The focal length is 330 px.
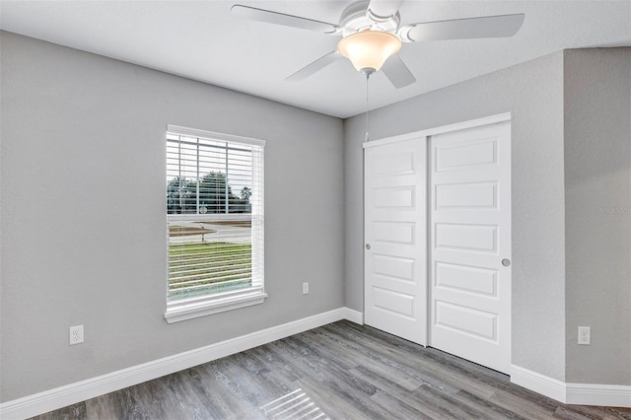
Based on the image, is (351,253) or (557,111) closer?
(557,111)

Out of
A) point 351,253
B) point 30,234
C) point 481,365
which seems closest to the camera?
point 30,234

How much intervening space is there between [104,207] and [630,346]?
3.77m

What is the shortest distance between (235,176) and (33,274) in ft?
5.29

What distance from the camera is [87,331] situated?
7.46 ft

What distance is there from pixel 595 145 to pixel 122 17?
313cm

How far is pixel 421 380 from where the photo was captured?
8.34 feet

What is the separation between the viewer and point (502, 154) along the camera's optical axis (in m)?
2.61

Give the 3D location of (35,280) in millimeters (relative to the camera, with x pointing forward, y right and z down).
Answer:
(2100, -1792, 452)

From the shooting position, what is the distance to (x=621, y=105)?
223cm

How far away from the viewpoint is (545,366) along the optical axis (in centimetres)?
234

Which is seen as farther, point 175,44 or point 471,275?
point 471,275

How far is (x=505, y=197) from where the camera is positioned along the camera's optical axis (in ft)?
8.50

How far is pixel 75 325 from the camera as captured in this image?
223cm

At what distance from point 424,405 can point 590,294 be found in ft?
4.51

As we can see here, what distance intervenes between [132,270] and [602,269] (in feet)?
11.0

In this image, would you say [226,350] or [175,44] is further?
[226,350]

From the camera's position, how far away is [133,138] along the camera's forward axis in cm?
247

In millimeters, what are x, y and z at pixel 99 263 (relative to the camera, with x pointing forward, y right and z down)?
(2324, -1536, 381)

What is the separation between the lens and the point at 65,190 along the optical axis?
2.20 m

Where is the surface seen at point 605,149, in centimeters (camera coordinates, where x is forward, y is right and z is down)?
(225, 200, -42)

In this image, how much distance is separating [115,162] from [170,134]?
0.48 meters

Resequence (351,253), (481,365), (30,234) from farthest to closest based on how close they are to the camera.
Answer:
(351,253) → (481,365) → (30,234)
